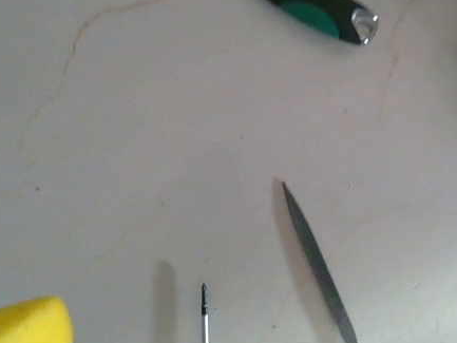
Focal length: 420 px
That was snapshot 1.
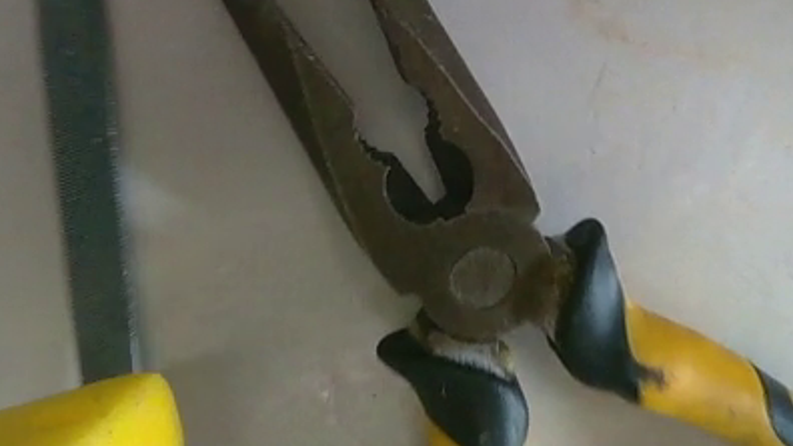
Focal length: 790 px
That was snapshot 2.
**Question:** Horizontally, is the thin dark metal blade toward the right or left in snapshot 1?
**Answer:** Right

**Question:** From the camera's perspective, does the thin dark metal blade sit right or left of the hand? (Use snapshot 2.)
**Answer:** Left

